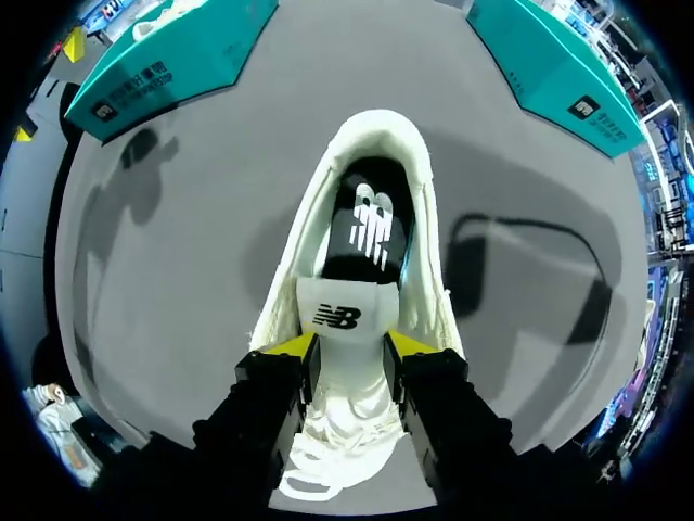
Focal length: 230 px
Depth to the white tongue seen at x=345, y=319, please. In inches, please. Answer in JSON. Answer: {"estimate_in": 4}
How far off is point x=165, y=300 from the white tongue seen at x=345, y=319? In inches, please. Answer in JSON. Answer: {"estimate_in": 9}
Is point x=165, y=300 farther from the camera than point x=328, y=79, or is it the other way around? Answer in JSON. Answer: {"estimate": "point x=328, y=79"}
Determine whether point x=371, y=401 or point x=246, y=258 is closer to the camera. Answer in JSON. Answer: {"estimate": "point x=371, y=401"}
How far is point x=473, y=333 from me, looking through this camera? In inches, please. Answer in JSON. Answer: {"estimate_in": 8}
Guess how far point x=260, y=236 is from the lens. In inches, please. Answer in JSON. Answer: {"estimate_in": 8}
